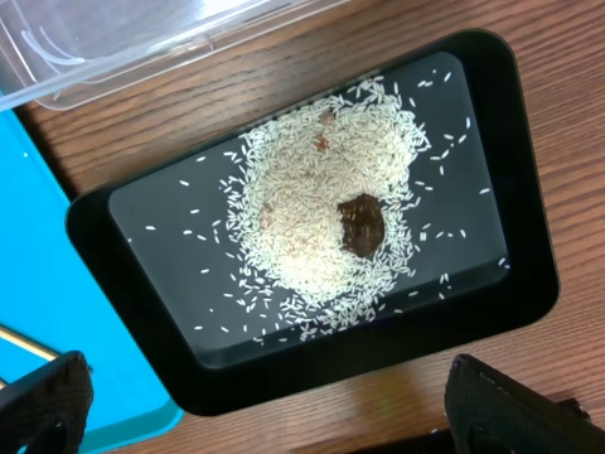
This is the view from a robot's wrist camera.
In this wrist-cam shot, is the black tray at (145, 262) on the left or the right side of the fingers?
Answer: Left
Say the depth of the black tray at (145, 262). Answer in m.
Answer: Around 0.304m
